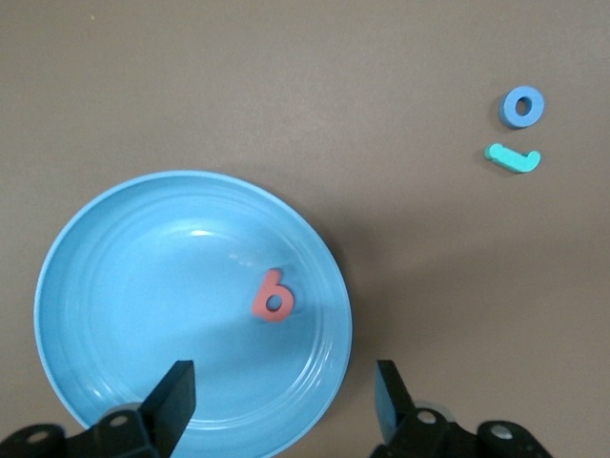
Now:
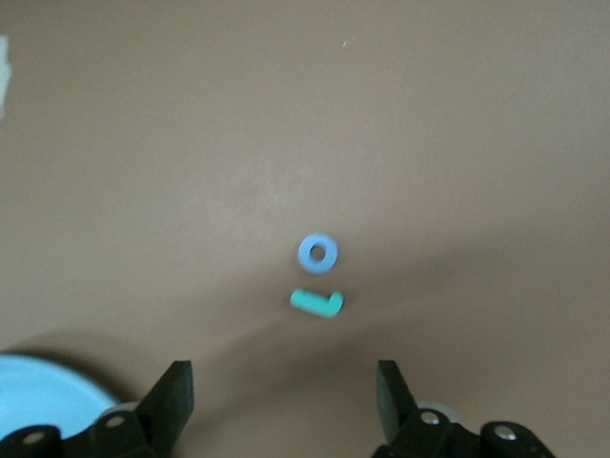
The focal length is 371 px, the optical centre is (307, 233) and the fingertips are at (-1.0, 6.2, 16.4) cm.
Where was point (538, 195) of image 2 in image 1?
out of view
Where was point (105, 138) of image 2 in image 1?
out of view
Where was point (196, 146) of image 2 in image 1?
out of view
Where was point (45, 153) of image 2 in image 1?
out of view
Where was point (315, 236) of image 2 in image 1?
[523, 89]
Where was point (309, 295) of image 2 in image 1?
[506, 151]
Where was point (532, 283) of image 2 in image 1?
out of view
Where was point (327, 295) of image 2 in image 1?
[524, 152]
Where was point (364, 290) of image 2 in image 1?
[559, 153]
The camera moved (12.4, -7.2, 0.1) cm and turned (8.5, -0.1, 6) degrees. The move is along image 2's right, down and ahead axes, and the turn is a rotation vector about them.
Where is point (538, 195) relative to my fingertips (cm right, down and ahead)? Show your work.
Match in image 1: out of view, so can't triangulate
Depth by eye ≈ 24.7 cm
Right of the camera = (x - centre x) * depth / focal length = (538 - 307) * 24.7 / 371 = 15.4 cm
Down from the camera = (y - centre y) * depth / focal length = (195 - 233) * 24.7 / 371 = -2.5 cm
From the fingertips = (right, down, depth) - fingertips = (15.4, -2.5, 24.7) - (-1.0, 6.2, 16.4) = (16.4, -8.7, 8.3) cm
Between the fingers? no
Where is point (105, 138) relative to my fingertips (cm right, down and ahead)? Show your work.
Match in image 1: out of view, so can't triangulate
Depth by eye ≈ 24.4 cm
Right of the camera ≈ -13.5 cm
Down from the camera ≈ -6.3 cm
From the fingertips = (right, down, depth) - fingertips = (-13.5, -6.3, 24.4) - (-1.0, 6.2, 16.4) = (-12.5, -12.5, 8.0) cm
Between the fingers? no
